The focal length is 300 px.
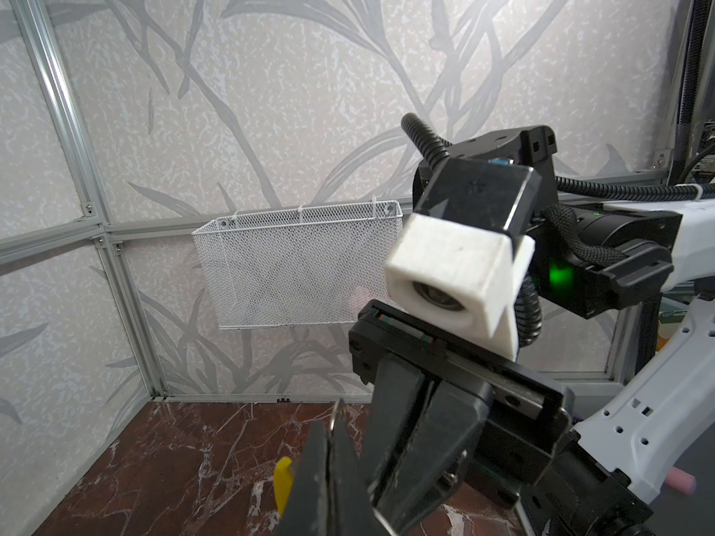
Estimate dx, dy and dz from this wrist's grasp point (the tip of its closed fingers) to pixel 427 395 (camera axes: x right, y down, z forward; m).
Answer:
(0.040, 0.002, 0.041)

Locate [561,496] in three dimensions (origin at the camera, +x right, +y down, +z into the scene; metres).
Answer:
(0.208, 0.220, 0.331)

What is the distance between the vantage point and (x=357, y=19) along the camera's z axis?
48.2 cm

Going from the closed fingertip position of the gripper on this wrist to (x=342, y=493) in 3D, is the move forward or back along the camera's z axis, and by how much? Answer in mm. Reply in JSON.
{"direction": "back", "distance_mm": 28}

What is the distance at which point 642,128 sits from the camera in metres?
0.524

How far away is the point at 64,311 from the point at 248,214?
383mm

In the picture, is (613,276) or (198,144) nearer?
(613,276)

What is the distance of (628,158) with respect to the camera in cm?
53.8

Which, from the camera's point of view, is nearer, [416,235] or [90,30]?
[416,235]

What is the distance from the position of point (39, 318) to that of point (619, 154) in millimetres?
1012

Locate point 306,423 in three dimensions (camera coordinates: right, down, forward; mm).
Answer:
(-101, 283, 579)

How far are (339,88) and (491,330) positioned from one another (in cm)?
52.3

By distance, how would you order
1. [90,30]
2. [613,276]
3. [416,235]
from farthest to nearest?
1. [90,30]
2. [613,276]
3. [416,235]

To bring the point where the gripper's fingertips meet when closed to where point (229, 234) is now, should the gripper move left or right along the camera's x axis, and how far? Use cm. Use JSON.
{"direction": "left", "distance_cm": 23.5}

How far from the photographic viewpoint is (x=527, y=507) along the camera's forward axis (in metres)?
0.426

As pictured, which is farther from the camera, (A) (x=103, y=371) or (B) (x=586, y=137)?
(A) (x=103, y=371)

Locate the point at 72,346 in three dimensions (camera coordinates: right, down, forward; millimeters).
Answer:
(-542, 139, 521)

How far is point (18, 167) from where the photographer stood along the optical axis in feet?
1.460

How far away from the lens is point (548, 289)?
21.9 cm

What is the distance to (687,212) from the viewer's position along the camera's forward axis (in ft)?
0.754

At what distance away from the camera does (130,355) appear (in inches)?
25.66

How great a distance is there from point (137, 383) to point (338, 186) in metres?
0.636

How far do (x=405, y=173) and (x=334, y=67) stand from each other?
206 mm

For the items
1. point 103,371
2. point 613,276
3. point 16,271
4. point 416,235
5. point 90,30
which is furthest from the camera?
point 103,371

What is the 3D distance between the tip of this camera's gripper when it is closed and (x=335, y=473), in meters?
0.024

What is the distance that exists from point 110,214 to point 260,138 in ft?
1.186

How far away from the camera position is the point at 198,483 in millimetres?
474
